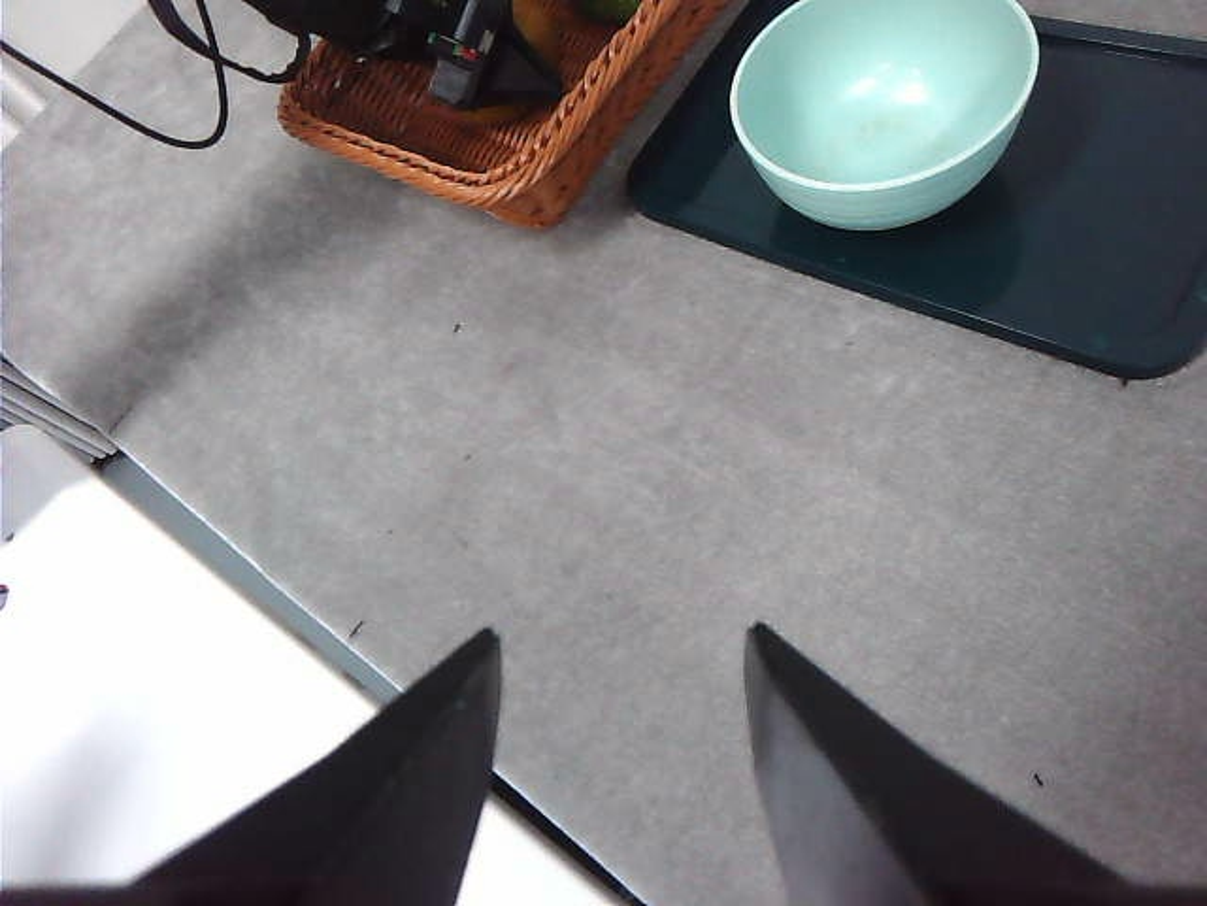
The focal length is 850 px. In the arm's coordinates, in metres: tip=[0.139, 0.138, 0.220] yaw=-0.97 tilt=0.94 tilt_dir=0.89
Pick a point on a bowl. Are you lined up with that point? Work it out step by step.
Bowl: at (874, 108)
Going straight down, the gripper lands at: (830, 818)
Error right in the image ≈ 0.058 m
Error up in the image ≈ 0.300 m
Image right, in the arm's axes = (cos(yaw), sin(yaw)) = (cos(-0.97), sin(-0.97)) = (0.565, -0.825)
Image up, in the arm's axes = (-sin(yaw), cos(yaw)) = (0.825, 0.565)
Move = error right × image right + error up × image up = 0.058 × (0.565, -0.825) + 0.300 × (0.825, 0.565) = (0.280, 0.122) m
Goal = tip + move = (0.139, 0.138) + (0.280, 0.122) = (0.419, 0.260) m
Length of the move = √(0.280² + 0.122²) = 0.305 m
Lined up (within 0.02 m)? 0.305 ≥ 0.02, so no
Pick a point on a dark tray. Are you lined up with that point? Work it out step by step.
Dark tray: at (1070, 255)
Going straight down, the gripper lands at: (830, 818)
Error right in the image ≈ 0.120 m
Error up in the image ≈ 0.205 m
Image right, in the arm's axes = (cos(yaw), sin(yaw)) = (cos(-0.97), sin(-0.97)) = (0.565, -0.825)
Image up, in the arm's axes = (-sin(yaw), cos(yaw)) = (0.825, 0.565)
Move = error right × image right + error up × image up = 0.120 × (0.565, -0.825) + 0.205 × (0.825, 0.565) = (0.237, 0.017) m
Goal = tip + move = (0.139, 0.138) + (0.237, 0.017) = (0.376, 0.155) m
Length of the move = √(0.237² + 0.017²) = 0.238 m
Lined up (within 0.02 m)? 0.238 ≥ 0.02, so no
